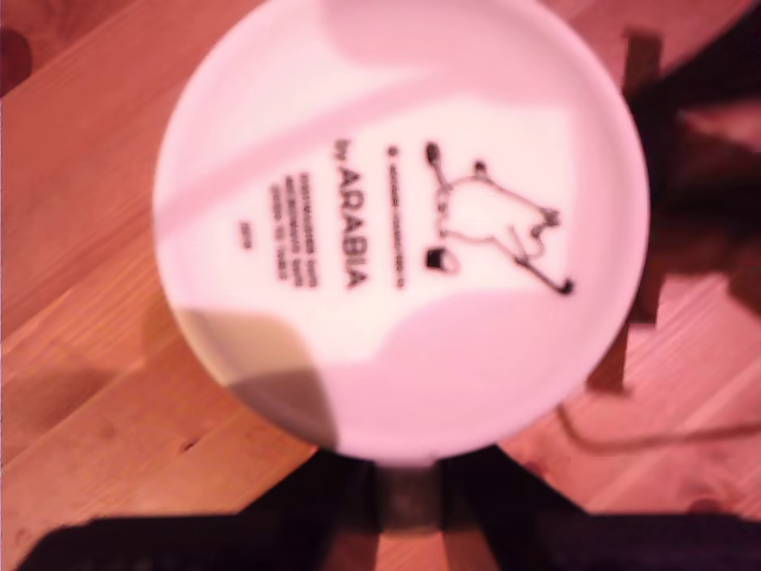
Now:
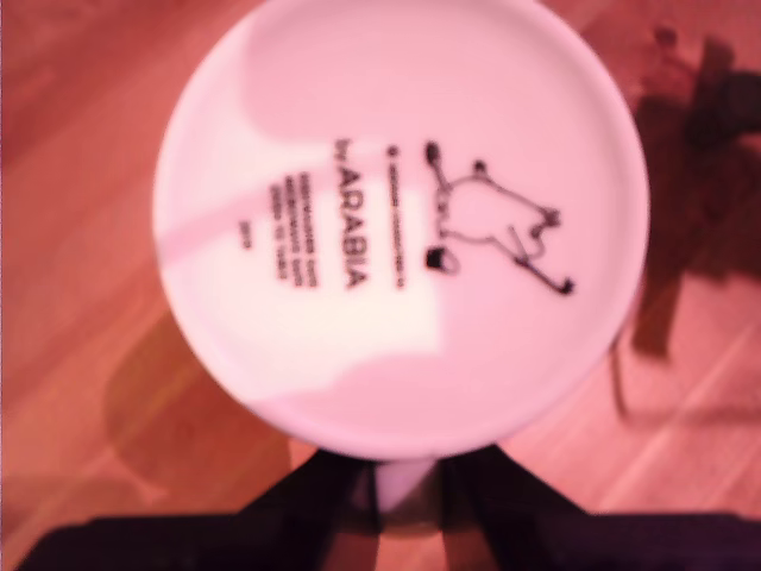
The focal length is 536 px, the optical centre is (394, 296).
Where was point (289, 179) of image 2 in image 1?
moved
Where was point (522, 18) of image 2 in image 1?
moved
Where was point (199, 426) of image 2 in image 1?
hidden
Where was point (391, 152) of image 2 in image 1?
moved
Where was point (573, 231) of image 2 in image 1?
moved
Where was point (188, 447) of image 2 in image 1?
hidden
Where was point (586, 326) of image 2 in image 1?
moved
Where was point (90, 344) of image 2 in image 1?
hidden
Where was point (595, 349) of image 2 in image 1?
moved
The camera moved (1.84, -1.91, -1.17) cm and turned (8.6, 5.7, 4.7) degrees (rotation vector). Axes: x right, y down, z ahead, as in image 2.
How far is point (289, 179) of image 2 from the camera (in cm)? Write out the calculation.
Match in image 1: it moved, so can't triangulate
Depth by eye ~ 8.4 cm
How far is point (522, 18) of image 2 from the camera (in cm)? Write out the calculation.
Match in image 1: it moved, so can't triangulate
Depth by eye ~ 8.1 cm
